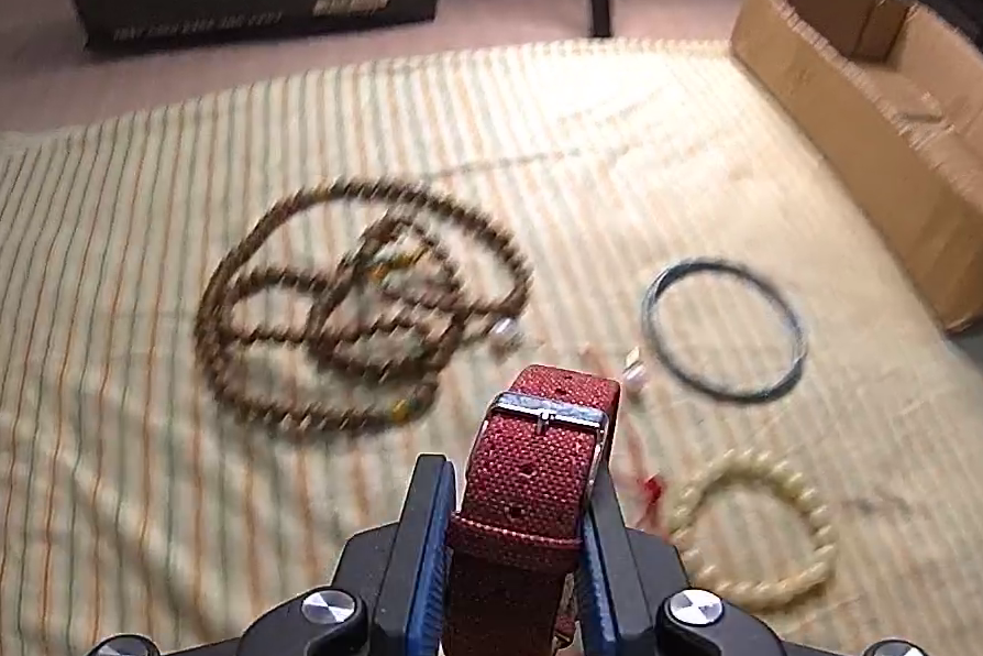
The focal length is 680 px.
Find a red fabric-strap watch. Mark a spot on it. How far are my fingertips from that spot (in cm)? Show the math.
Where the fingertips would meet: at (504, 483), depth ≈ 13.1 cm
Red fabric-strap watch: at (543, 444), depth ≈ 10.3 cm
Forward = object depth − fingertip depth = 10.3 − 13.1 = -2.8 cm
Right of the fingertips ≈ 0.6 cm
Down from the fingertips ≈ -1.4 cm
Distance = √(forward² + right² + down²) = √((-2.8)² + 0.6² + (-1.4)²) = 3.2 cm
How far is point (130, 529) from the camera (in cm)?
18.5
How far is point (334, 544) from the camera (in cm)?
19.6
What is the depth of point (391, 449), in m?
0.219
